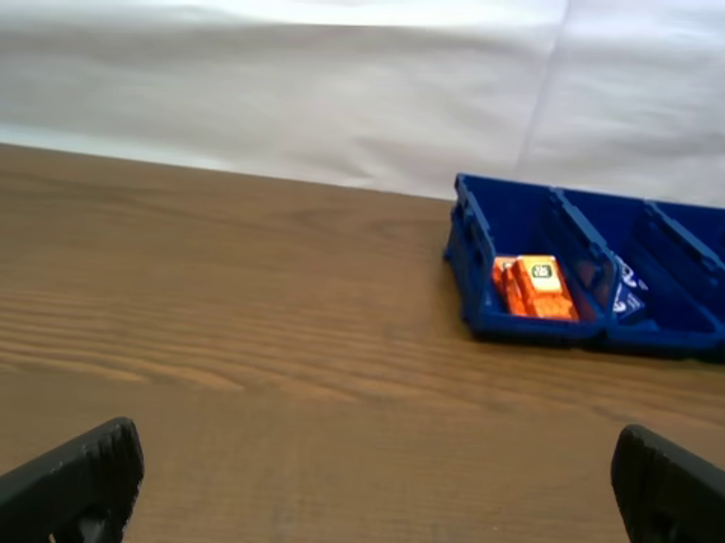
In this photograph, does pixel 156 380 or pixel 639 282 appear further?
pixel 639 282

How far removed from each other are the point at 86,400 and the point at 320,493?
0.505 feet

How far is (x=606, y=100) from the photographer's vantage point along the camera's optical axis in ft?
1.817

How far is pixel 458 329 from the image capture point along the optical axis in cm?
40.4

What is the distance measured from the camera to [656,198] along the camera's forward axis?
0.621m

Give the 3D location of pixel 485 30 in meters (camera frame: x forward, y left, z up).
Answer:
(0.516, -0.131, 0.255)

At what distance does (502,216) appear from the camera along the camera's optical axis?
492mm

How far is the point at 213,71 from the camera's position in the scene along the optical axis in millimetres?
549

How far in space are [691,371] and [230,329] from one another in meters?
0.370

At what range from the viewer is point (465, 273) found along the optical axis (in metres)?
0.423

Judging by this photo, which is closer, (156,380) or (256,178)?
(156,380)

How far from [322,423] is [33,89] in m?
0.535

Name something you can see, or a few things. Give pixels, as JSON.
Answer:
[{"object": "tray", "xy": [500, 309]}]

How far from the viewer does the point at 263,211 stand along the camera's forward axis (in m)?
0.533

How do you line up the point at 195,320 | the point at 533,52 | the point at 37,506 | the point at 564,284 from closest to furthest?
the point at 37,506 → the point at 195,320 → the point at 564,284 → the point at 533,52

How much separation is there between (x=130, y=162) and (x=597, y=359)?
55.2 centimetres

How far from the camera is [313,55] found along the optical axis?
535mm

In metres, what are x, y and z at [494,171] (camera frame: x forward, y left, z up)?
(0.602, -0.163, 0.124)
